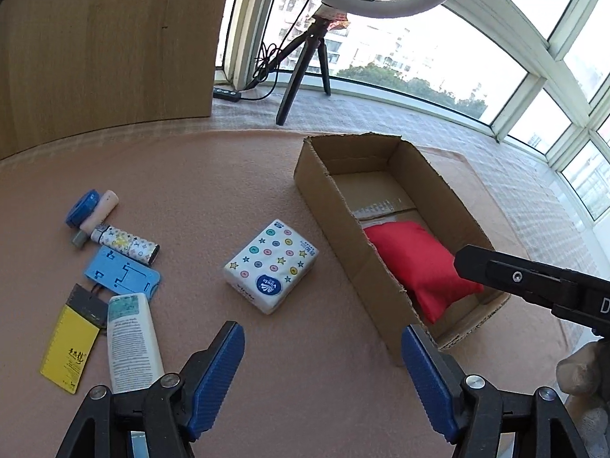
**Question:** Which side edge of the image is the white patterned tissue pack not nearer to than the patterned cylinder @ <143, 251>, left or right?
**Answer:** left

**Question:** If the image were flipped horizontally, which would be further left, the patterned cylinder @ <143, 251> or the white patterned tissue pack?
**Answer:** the white patterned tissue pack

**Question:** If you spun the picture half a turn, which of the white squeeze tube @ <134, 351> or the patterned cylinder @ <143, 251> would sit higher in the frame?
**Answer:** the white squeeze tube

